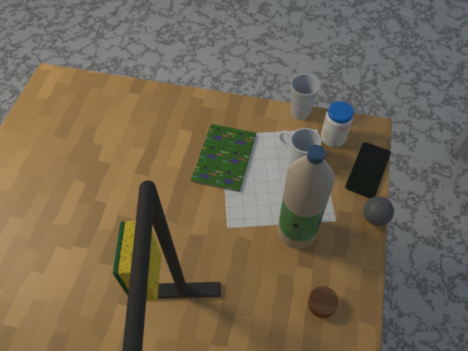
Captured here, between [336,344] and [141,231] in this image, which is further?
[336,344]

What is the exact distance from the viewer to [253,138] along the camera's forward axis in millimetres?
1153

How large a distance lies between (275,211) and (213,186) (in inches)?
6.33

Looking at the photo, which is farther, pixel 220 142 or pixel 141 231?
pixel 220 142

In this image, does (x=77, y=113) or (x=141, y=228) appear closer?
(x=141, y=228)

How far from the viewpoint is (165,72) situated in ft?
8.366

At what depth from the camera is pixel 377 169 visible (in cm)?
110.1

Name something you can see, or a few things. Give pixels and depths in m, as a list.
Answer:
- jar (337, 123): 1.069 m
- bottle (305, 198): 0.811 m

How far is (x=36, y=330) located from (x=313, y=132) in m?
0.742

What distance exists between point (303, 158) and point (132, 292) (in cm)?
40.9

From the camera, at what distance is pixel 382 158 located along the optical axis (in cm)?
111.8

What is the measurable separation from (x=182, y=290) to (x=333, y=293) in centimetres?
30.8

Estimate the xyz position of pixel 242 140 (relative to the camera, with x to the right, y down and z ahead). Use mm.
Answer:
(21, -91, 1151)

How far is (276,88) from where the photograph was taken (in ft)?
8.130

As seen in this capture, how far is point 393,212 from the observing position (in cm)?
98.9

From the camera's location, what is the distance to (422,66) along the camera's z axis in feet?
8.370

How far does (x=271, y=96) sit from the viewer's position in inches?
96.24

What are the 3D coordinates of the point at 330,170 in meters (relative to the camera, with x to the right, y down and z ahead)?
(0.172, -0.009, 0.806)
